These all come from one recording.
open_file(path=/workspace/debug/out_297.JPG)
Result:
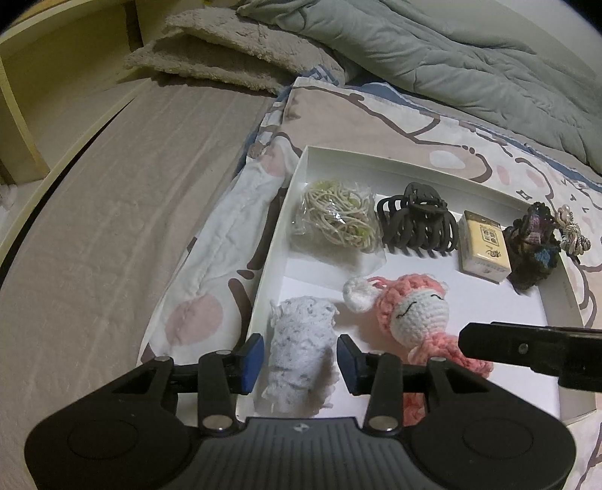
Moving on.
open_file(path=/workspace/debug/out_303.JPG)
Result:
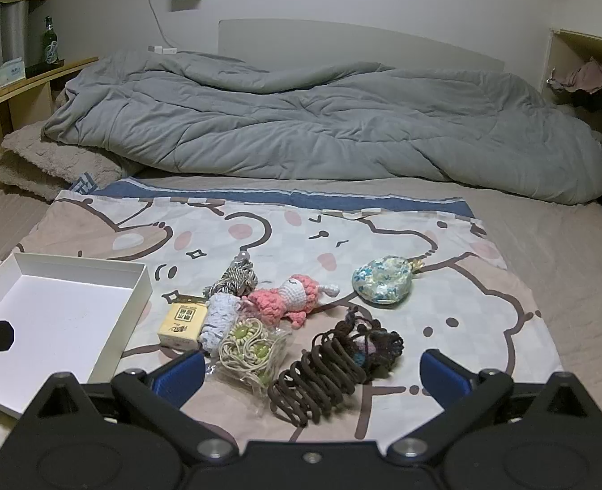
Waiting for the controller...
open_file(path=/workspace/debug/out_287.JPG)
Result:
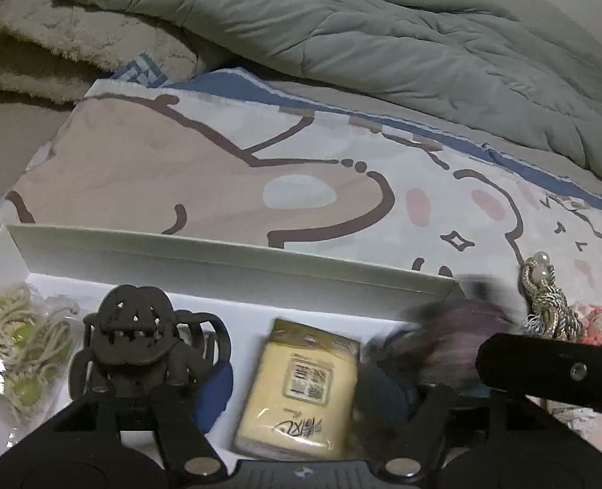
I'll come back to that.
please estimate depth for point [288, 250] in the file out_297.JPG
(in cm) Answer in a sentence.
I'd say 25.0cm.
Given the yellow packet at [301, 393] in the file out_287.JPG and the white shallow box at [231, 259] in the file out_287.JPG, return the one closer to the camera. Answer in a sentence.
The yellow packet is closer.
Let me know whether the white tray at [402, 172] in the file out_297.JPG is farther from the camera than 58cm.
No.
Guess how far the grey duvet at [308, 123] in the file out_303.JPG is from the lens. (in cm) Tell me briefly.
Maybe 85.0cm.
